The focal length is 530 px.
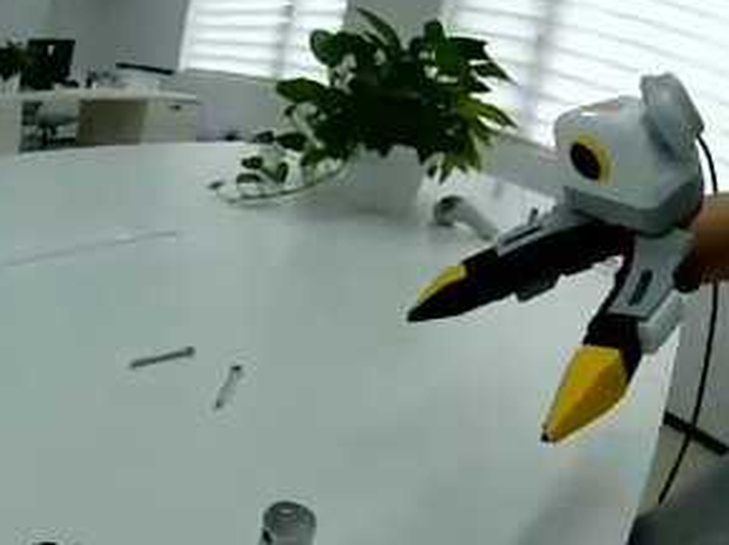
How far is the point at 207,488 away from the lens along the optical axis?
0.259 metres

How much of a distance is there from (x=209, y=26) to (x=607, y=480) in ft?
14.110

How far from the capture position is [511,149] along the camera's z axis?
2.478 metres

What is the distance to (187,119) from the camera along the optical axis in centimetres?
325.9

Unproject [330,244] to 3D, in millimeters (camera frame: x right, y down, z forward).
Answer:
(-45, -37, 711)

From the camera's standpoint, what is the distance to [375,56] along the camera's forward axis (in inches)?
35.35

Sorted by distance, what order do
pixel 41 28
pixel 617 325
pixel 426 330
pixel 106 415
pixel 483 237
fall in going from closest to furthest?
pixel 617 325 < pixel 106 415 < pixel 426 330 < pixel 483 237 < pixel 41 28

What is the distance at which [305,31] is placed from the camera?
10.747 feet

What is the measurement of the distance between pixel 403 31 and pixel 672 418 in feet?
7.929

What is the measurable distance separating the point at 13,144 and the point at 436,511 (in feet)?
9.966

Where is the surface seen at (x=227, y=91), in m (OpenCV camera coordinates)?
(-0.980, -1.365, 3.708)

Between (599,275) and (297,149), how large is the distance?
2.001ft

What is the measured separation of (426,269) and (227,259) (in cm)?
26.4

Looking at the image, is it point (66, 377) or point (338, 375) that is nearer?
point (66, 377)

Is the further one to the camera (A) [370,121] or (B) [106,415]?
(A) [370,121]

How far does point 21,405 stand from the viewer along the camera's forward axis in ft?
0.908

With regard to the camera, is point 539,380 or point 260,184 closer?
point 539,380

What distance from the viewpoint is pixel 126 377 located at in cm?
33.3

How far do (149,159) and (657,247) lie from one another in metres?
1.023

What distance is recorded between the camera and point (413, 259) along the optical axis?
2.421 feet

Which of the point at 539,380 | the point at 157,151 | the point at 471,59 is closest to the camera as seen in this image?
the point at 539,380

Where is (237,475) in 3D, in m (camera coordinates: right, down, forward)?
(-0.070, 0.112, 0.274)

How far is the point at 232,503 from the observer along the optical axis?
0.831ft
